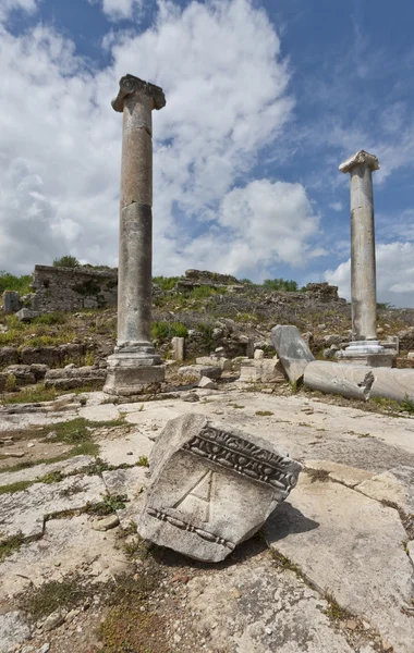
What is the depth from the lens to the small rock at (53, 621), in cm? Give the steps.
Edges: (43, 627), (63, 615)
True size across the line of sight ~ 8.9 cm
Size in pixels = sqrt((63 - 43)**2 + (627 - 615)**2) = 23 px
Focal length ~ 360 px
Distance from the camera = focal length * true size / size in pixels = 360 * 8.9 / 23 = 139.3 cm
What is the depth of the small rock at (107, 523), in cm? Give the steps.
Edges: (93, 528), (118, 519)
True size across the line of sight ~ 15.2 cm
Size in pixels = sqrt((118 - 93)**2 + (528 - 519)**2) = 27 px
Distance from the camera = focal length * true size / size in pixels = 360 * 15.2 / 27 = 202.7 cm
